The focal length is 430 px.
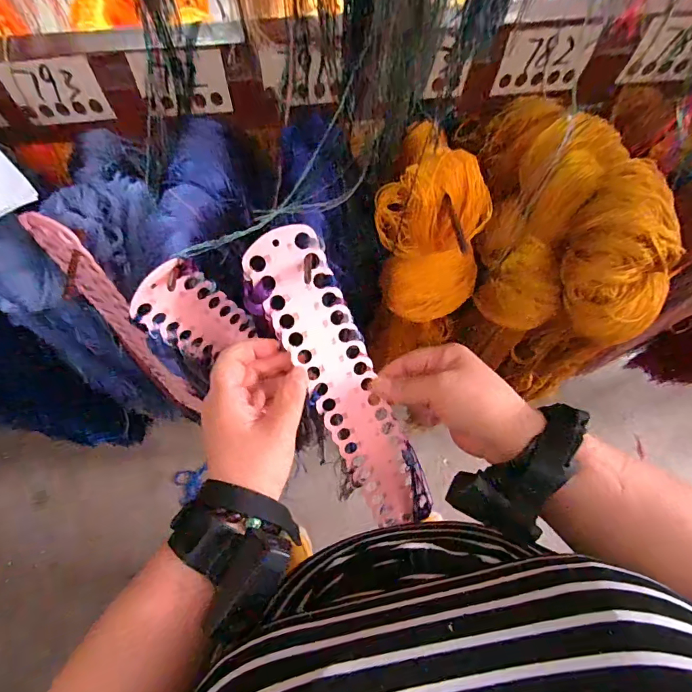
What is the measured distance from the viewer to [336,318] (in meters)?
0.344

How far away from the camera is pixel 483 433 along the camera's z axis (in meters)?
0.325

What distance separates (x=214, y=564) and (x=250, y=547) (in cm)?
2.6

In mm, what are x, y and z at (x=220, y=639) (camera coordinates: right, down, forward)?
(-77, 182, 243)

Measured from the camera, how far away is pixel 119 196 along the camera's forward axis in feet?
1.194

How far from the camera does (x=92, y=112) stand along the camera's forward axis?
0.388m

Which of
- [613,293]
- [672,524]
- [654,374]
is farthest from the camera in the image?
[654,374]

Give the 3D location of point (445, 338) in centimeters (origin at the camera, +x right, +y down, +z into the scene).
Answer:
(11.5, -0.5, 51.0)

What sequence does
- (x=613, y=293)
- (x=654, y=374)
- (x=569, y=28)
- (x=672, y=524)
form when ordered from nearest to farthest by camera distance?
1. (x=672, y=524)
2. (x=613, y=293)
3. (x=569, y=28)
4. (x=654, y=374)

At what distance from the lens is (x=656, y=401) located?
1.598 meters

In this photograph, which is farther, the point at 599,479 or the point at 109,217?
the point at 109,217

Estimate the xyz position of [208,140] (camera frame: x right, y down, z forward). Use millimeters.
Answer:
(-122, -177, 393)

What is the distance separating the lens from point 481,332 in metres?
0.504

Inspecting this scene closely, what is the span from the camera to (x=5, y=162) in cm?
32.9

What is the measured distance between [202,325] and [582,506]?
0.331m

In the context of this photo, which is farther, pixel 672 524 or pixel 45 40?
pixel 45 40

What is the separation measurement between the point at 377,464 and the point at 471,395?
0.112m

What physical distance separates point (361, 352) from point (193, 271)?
146mm

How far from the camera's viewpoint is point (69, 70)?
360 mm

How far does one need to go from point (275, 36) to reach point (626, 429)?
186.2cm

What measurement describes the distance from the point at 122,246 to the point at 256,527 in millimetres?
261

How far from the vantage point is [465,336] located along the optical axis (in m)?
0.512

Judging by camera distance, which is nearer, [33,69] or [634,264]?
[634,264]
